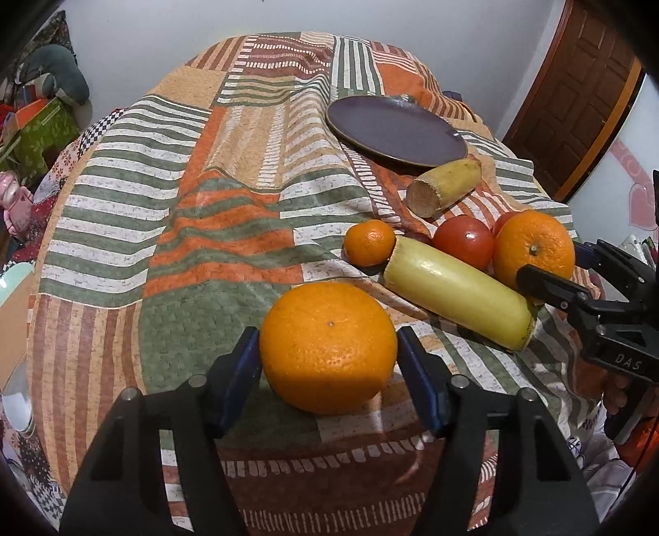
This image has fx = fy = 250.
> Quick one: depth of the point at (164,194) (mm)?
Approx. 196 mm.
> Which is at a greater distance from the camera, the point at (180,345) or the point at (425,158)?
The point at (425,158).
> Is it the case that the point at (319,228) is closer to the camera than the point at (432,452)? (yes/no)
No.
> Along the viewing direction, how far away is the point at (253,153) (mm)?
Approx. 247 mm.
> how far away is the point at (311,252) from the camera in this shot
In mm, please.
Approx. 158 mm.
